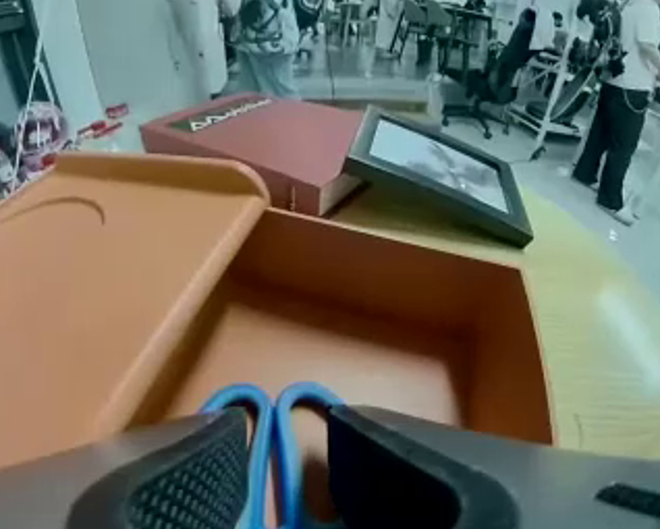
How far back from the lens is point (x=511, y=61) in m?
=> ~2.02 meters
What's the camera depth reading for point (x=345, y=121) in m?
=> ~0.33 meters
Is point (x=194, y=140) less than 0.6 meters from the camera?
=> Yes
